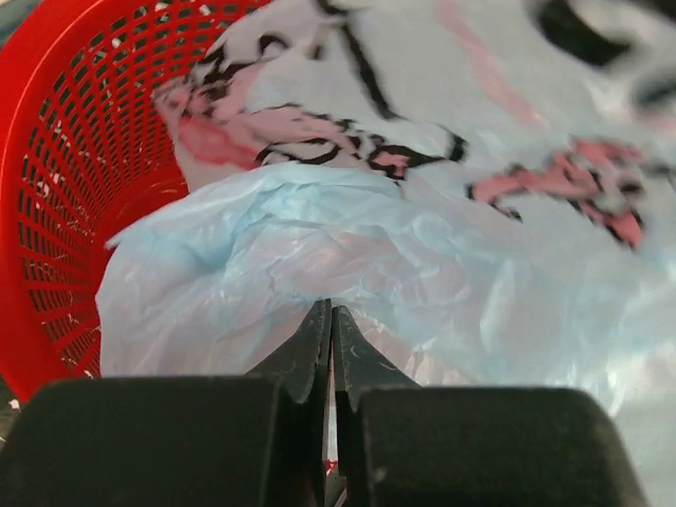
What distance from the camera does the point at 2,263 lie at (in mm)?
130

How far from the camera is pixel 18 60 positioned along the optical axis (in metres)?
0.132

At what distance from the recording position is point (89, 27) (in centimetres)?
14.9

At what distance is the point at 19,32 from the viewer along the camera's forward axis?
0.438 ft

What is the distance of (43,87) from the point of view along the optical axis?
140mm

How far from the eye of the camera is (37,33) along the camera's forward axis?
136 millimetres

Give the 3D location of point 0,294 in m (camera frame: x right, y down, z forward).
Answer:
(-0.108, 0.012, 0.130)

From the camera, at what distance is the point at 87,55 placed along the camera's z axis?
156 mm

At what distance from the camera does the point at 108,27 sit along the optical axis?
0.157 m

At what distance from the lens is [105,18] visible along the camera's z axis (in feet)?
0.499
